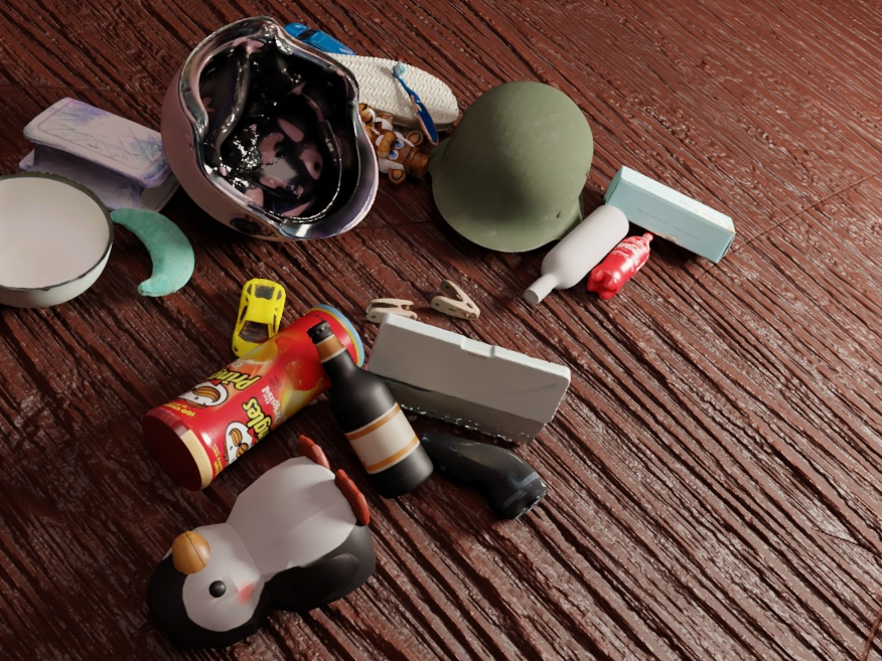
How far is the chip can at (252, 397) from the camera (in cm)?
90.4
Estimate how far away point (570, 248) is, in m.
1.137
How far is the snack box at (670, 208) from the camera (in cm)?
125.1
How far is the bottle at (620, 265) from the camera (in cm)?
119.4
